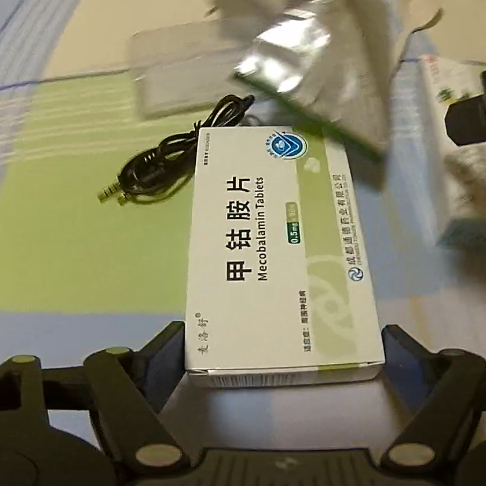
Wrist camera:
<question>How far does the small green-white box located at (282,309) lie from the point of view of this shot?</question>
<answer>roughly 16 centimeters</answer>
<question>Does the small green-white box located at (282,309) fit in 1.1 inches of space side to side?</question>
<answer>no</answer>
